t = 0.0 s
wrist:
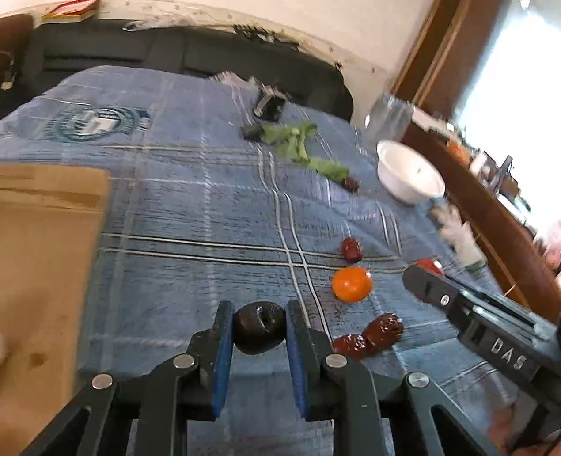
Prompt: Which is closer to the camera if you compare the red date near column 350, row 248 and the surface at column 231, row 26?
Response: red date near column 350, row 248

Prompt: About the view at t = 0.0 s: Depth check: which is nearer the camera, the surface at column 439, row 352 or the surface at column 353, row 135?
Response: surface at column 439, row 352

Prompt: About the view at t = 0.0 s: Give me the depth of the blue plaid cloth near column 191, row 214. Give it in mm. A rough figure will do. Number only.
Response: 232

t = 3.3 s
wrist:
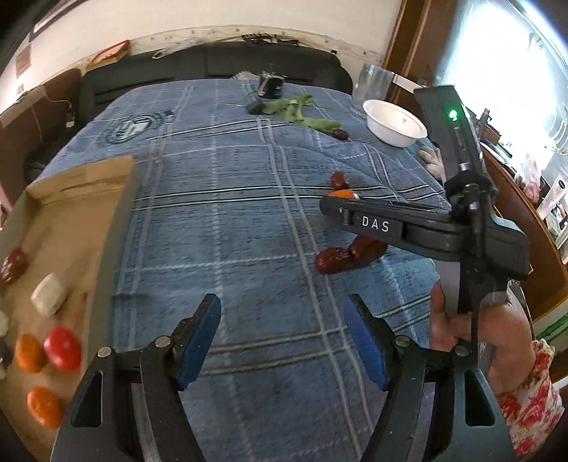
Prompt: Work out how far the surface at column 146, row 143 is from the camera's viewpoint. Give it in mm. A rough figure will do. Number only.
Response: 231

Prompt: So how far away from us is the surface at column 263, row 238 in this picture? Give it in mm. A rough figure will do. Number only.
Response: 189

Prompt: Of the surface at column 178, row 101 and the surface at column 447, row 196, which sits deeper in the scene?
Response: surface at column 178, row 101

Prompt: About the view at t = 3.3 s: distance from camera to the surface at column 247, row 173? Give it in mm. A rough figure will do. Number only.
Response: 239

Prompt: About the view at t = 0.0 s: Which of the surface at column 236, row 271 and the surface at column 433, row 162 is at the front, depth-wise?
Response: surface at column 236, row 271

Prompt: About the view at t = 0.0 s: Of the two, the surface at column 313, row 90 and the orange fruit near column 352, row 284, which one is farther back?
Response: surface at column 313, row 90

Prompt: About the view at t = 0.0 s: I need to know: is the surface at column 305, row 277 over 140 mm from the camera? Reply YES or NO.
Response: YES

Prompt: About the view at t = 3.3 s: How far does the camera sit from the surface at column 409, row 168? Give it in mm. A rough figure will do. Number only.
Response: 327

